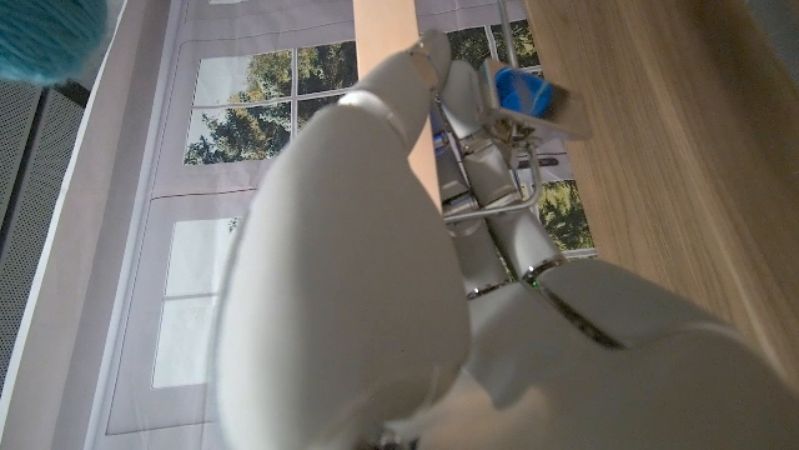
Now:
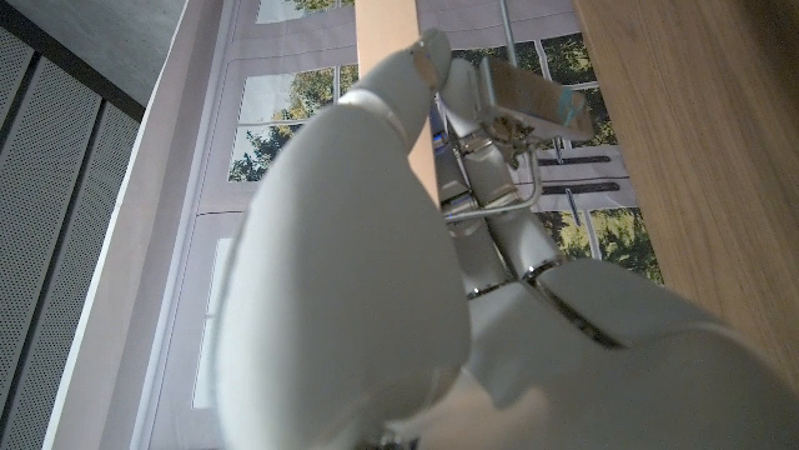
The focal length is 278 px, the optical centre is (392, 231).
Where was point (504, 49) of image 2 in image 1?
[457, 34]
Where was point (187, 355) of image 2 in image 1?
[145, 337]
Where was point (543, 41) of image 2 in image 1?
[493, 27]
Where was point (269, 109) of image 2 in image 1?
[225, 91]
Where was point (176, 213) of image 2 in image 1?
[129, 197]
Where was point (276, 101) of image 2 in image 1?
[233, 84]
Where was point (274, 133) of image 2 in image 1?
[230, 115]
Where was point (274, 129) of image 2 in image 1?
[230, 111]
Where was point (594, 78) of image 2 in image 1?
[538, 62]
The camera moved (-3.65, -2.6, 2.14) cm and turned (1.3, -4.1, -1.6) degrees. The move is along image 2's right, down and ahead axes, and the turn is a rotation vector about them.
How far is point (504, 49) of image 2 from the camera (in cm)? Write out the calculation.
Same point in image 1: (457, 34)
Lens distortion: small, but non-square pixels can throw off triangulation
Depth by eye: about 54.2 cm
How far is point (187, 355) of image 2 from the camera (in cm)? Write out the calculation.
Same point in image 1: (145, 337)
Lens distortion: small, but non-square pixels can throw off triangulation
Depth by eye: about 42.3 cm
